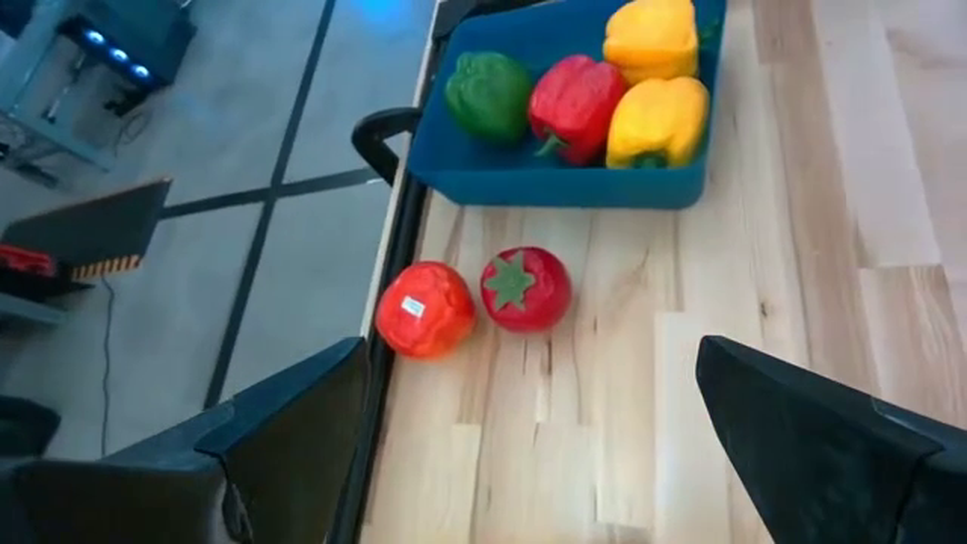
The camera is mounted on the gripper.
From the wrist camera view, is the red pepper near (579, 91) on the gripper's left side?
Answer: No
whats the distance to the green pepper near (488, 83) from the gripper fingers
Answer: ~0.370 m
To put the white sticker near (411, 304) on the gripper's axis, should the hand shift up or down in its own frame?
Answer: Down
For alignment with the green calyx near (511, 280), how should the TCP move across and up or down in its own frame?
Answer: Right by 0.006 m; down by 0.068 m
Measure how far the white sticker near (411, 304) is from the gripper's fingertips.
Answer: ~0.282 m
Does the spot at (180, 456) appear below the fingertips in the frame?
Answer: Yes
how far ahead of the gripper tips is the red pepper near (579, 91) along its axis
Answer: ~0.320 m
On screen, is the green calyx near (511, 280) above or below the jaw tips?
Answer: Above
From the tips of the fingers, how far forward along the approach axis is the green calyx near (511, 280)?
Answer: ~0.235 m
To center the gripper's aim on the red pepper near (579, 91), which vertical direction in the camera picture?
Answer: Up
